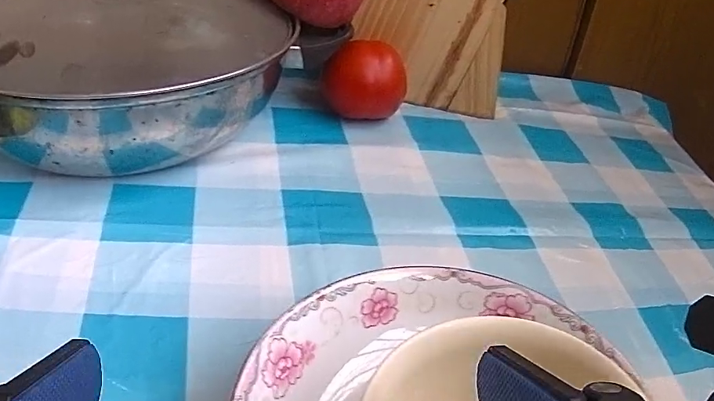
Question: Scanning sideways across the image, starting from which edge, left or right, would the lidded pan @ column 107, row 78 turn up later?
A) left
B) right
Answer: B

Question: If objects were handed over in order from the top of the image to the bottom, which of the tomato @ column 366, row 80 or the wooden knife block @ column 452, row 0 would be handed over last?
A) the wooden knife block
B) the tomato
Answer: B

Question: To centre the lidded pan @ column 107, row 78 by trimming the frame, which side should I trim, left or right?
A) left
B) right
Answer: B

